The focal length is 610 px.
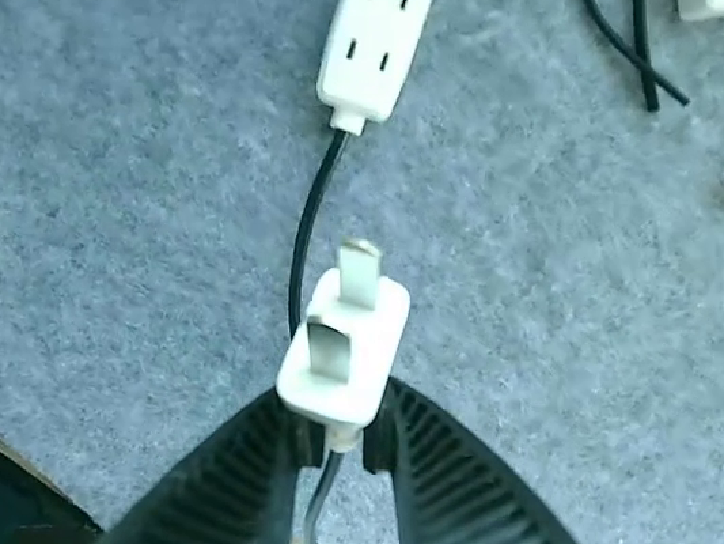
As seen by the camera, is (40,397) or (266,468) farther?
(40,397)

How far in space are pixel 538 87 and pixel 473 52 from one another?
1.11 inches

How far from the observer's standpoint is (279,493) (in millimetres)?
99

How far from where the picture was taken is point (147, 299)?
240 millimetres

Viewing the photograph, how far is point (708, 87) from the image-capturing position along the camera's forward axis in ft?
0.764

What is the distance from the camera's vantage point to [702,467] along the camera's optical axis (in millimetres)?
260

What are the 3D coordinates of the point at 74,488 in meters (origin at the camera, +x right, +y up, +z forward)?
(-0.115, -0.087, 0.251)

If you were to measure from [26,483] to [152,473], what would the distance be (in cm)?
4.8

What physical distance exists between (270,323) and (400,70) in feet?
0.350

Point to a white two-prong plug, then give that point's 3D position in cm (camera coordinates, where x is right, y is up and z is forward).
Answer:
(345, 340), at (-0.3, -1.2, 10.5)

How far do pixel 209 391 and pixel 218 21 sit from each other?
5.48 inches

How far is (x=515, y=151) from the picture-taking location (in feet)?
0.767

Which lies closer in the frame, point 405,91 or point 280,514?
point 280,514

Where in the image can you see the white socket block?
[375,37]

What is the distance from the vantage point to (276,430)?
11.1 centimetres

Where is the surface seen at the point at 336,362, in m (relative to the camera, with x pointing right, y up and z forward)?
(-0.005, -0.016, 0.111)

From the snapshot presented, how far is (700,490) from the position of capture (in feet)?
0.859

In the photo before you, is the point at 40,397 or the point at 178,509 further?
the point at 40,397

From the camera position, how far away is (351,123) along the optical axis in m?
0.218
